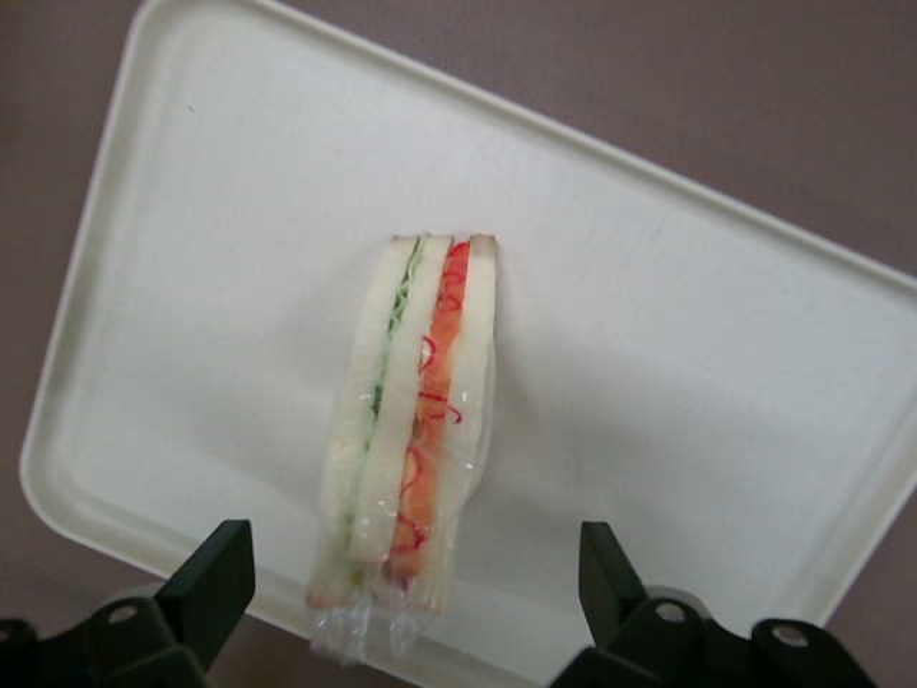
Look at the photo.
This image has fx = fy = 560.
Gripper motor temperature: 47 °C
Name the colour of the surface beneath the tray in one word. Brown
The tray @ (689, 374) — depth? 0.244 m or so.
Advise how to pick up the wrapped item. Grip it gently across its narrow sides so that the soft contents aren't squashed.
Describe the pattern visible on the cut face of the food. It has lengthwise stripes of white, green and orange-red, with thin, curly red strands on the orange-red one.
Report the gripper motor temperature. 47 °C
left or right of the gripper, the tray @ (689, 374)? Hmm, right.
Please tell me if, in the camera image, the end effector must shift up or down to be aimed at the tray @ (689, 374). Camera frame says up.
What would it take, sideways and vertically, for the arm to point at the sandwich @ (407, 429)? 0.006 m to the left and 0.023 m up should do it.
